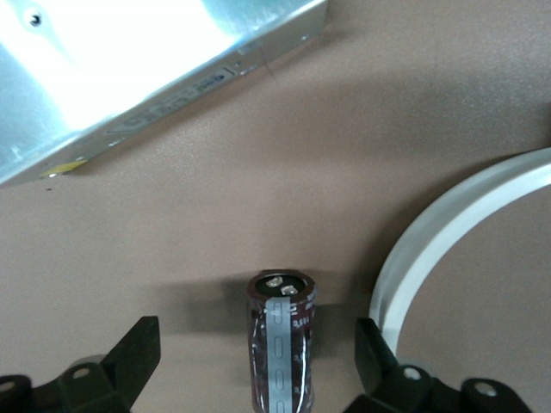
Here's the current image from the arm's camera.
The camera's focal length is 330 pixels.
(1) What's the as-the-crow-flies distance from point (275, 354) to the capacitor @ (282, 343)?
Solution: roughly 0.6cm
(2) The capacitor @ (282, 343) closer than 10cm to the lens?
Solution: No.
(3) What's the camera's distance to point (206, 241)?
Solution: Around 15.4cm.
